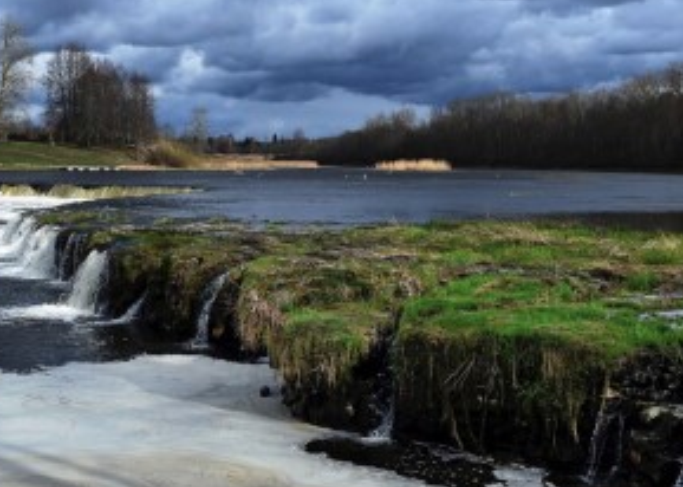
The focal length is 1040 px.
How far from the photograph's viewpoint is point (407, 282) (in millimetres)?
16303

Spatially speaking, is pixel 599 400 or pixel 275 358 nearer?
pixel 599 400

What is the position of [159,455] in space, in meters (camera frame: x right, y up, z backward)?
(-2.02, -2.35, -11.41)

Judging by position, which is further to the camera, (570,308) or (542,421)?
(570,308)

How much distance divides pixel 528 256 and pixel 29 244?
17393 millimetres

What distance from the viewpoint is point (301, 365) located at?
43.5 ft

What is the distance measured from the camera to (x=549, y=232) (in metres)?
24.8

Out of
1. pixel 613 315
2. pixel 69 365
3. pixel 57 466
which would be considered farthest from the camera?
pixel 69 365

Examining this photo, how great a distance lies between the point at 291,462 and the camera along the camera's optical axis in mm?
11278

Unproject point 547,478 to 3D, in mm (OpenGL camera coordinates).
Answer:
(2170, -2477, -10717)

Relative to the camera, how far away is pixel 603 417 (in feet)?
35.7

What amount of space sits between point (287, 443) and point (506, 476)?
2719mm

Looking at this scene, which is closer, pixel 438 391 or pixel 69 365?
pixel 438 391

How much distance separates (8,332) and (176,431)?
8.25 meters

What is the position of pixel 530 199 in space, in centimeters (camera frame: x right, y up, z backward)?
(986, 222, -5438)

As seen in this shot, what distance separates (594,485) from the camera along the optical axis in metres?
10.5

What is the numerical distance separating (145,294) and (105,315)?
113cm

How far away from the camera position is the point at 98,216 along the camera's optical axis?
34739mm

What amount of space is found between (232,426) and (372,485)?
2.86 m

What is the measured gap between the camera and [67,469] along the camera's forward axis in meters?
10.8

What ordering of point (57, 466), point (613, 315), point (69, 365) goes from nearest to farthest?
point (57, 466), point (613, 315), point (69, 365)

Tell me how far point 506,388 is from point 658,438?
1.91 metres

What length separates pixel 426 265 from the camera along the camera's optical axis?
17904mm
